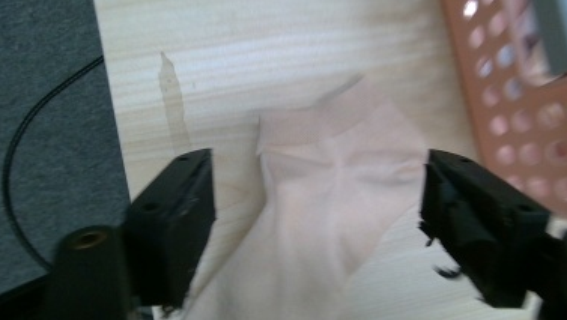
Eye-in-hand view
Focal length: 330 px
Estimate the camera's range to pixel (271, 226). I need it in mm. Pixel (271, 226) sits about 175 millimeters away.
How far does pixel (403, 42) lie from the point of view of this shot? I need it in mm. Looks like 180 millimeters.
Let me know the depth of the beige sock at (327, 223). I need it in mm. 177 millimeters or so.
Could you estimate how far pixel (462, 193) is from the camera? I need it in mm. Pixel (462, 193) sits about 82 millimeters away.
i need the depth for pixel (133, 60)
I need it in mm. 174 millimeters from the camera.
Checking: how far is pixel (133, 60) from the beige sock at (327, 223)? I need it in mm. Somewhere around 135 millimeters.
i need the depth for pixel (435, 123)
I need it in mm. Roughly 180 millimeters from the viewpoint.
